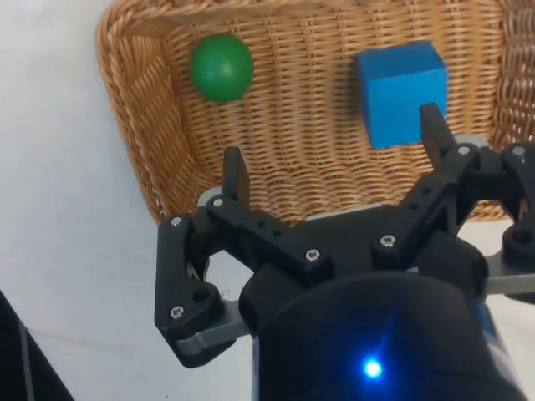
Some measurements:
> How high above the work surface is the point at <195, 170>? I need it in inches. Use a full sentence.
Relative to the work surface, the height of the point at <195, 170> is 0.7 in.
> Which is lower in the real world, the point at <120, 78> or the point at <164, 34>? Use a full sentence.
Of the point at <120, 78> and the point at <164, 34>, the point at <164, 34> is lower.
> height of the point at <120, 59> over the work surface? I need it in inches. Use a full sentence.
The point at <120, 59> is 2.2 in above the work surface.
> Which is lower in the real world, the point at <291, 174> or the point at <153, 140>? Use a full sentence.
The one that's lower is the point at <291, 174>.
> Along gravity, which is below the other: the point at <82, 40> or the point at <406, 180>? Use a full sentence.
The one that's lower is the point at <82, 40>.
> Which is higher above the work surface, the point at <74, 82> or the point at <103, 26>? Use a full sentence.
The one that's higher is the point at <103, 26>.
